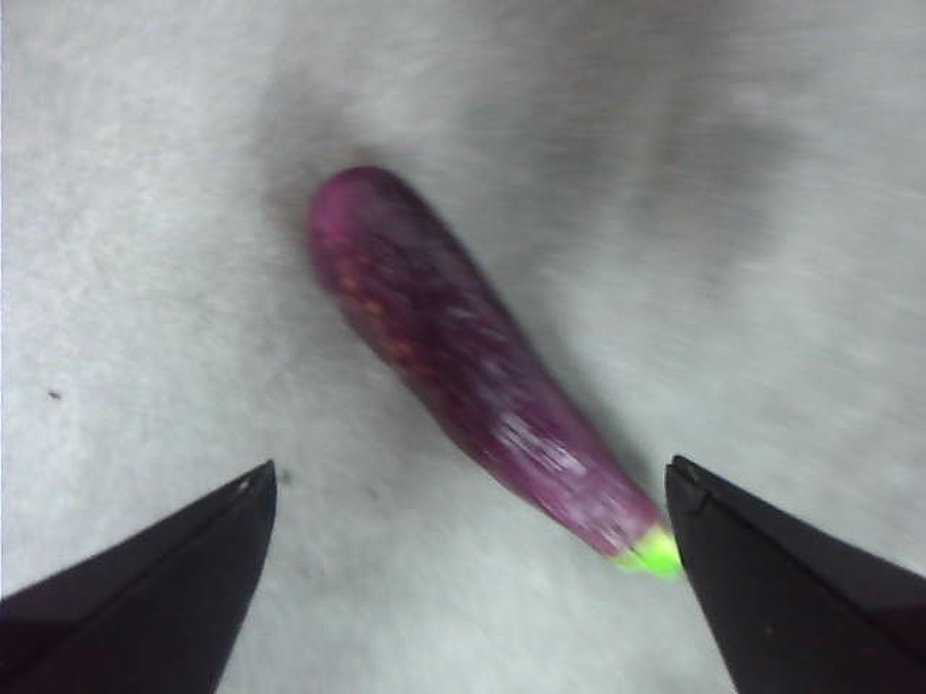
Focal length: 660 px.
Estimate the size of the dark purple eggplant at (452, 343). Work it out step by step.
Actual size ≈ 15.9 cm
Edges: (324, 183), (633, 569)
Size in pixels = √((633 - 324)² + (569 - 183)²) = 494 px
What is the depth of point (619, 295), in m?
0.231
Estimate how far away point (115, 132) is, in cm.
20.2
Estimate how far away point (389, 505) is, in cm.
22.5
